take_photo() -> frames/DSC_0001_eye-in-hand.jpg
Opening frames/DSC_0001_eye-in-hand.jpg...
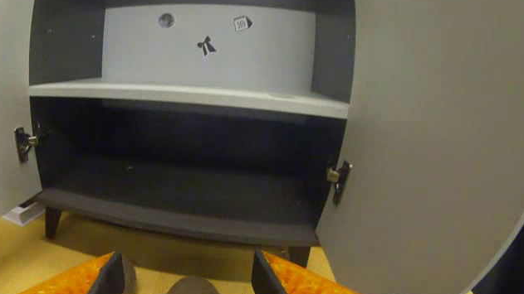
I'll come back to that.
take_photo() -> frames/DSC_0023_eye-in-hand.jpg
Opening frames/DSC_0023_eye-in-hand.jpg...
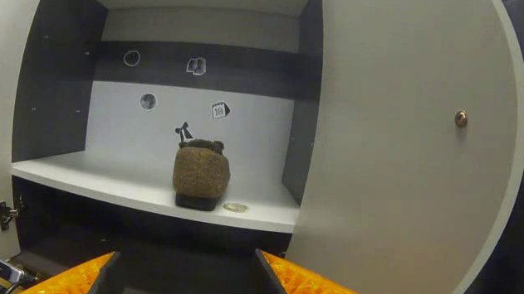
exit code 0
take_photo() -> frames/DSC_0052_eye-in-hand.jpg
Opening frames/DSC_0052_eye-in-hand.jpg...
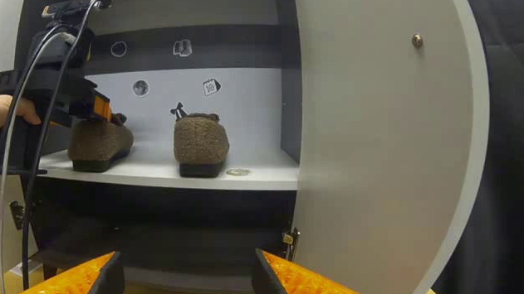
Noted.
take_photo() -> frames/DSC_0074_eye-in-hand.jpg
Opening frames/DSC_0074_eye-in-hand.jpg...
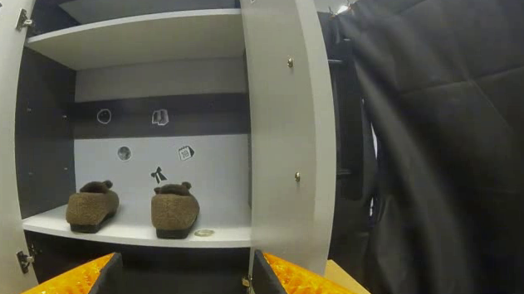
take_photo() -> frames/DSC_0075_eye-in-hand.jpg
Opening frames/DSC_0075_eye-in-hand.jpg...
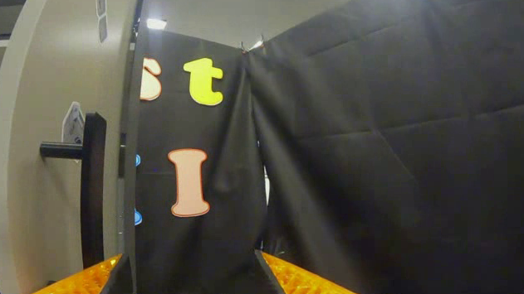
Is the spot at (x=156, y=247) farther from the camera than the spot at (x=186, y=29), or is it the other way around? the spot at (x=186, y=29)
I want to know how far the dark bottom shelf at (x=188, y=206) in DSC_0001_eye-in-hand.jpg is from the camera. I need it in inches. 15.0 inches
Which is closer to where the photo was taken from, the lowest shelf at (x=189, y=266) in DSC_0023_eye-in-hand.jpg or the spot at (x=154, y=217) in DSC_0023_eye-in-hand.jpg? the lowest shelf at (x=189, y=266) in DSC_0023_eye-in-hand.jpg
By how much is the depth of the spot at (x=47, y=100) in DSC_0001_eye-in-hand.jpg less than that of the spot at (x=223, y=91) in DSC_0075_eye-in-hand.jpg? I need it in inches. 39.7 inches
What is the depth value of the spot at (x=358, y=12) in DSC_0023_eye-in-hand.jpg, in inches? 8.9 inches
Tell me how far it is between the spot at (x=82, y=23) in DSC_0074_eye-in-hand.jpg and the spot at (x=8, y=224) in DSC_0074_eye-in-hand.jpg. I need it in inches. 25.9 inches
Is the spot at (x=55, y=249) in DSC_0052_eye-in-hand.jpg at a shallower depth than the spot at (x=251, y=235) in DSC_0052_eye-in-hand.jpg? yep
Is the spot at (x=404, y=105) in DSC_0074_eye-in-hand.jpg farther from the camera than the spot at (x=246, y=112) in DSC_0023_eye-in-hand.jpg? yep
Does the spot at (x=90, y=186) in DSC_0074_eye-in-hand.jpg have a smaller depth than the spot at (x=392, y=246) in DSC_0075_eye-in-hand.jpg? yep
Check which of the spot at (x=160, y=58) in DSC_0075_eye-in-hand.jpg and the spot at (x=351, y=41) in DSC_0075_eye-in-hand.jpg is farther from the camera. the spot at (x=160, y=58) in DSC_0075_eye-in-hand.jpg
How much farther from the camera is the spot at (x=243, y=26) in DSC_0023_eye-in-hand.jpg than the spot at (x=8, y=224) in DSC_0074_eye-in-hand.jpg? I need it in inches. 10.4 inches
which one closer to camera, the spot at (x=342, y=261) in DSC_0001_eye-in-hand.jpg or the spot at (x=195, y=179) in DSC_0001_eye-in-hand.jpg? the spot at (x=342, y=261) in DSC_0001_eye-in-hand.jpg
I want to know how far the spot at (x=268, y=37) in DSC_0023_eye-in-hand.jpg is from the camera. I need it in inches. 22.6 inches
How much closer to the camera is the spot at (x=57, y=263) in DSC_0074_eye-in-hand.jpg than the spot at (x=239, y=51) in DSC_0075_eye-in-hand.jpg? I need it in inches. 39.5 inches
